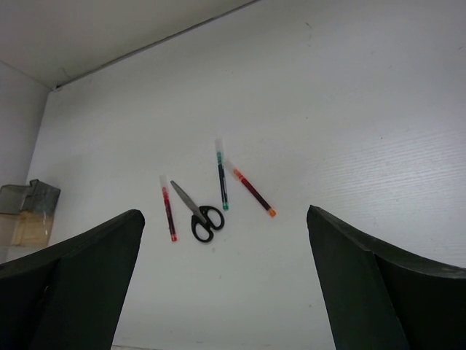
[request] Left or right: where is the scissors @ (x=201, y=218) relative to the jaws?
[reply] Looks like left.
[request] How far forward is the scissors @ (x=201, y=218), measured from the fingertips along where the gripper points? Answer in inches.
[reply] 7.7 in.
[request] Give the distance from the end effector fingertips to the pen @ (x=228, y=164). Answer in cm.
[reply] It's 38.5 cm.
